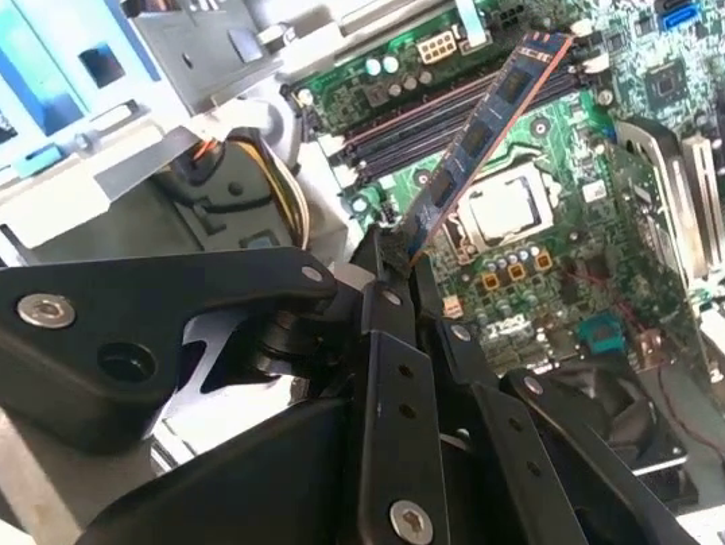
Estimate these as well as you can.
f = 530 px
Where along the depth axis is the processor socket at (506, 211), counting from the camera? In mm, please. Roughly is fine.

I'd say 334 mm.

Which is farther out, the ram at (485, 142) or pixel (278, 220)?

I'd go with pixel (278, 220).

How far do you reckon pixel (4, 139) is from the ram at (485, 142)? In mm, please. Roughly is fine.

That's roughly 155 mm.

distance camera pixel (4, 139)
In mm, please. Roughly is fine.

The depth is 178 mm.

